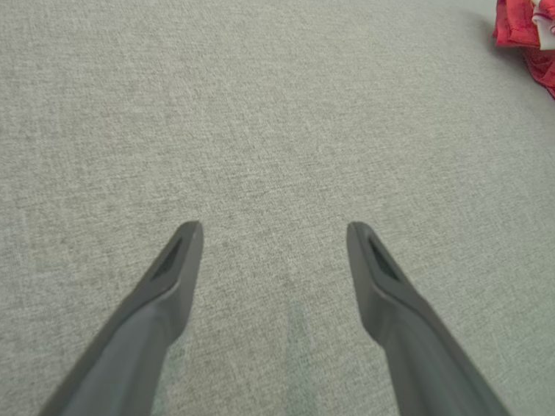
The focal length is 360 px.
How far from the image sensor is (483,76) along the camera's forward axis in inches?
12.00

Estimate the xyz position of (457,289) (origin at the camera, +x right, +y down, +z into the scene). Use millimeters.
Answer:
(90, 41, 181)

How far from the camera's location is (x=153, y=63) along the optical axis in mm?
172

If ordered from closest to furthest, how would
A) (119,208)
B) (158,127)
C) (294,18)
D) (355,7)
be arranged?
1. (119,208)
2. (158,127)
3. (294,18)
4. (355,7)

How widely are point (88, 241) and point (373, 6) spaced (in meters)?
0.292

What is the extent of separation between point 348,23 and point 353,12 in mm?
24

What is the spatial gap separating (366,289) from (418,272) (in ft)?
0.334

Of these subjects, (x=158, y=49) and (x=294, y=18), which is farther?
(x=294, y=18)

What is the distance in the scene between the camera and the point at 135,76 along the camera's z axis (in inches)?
6.43

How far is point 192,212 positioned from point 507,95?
29.5 cm

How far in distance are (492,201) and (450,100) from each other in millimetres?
82

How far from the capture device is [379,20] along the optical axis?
0.291m

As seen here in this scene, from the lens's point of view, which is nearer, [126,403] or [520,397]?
[126,403]

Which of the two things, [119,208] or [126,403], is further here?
[119,208]

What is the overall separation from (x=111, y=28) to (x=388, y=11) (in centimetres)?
23.5

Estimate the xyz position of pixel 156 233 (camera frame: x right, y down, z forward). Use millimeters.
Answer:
(-45, 9, 131)

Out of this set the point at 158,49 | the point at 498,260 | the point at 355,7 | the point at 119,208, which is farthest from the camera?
the point at 355,7

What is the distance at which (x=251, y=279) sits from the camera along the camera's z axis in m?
0.137

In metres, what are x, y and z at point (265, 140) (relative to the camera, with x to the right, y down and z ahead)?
(-0.006, -0.032, 0.173)

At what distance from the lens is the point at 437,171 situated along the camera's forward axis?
0.213 m

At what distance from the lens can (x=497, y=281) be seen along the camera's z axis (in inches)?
7.71

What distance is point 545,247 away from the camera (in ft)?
0.747

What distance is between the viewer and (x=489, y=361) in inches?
6.89
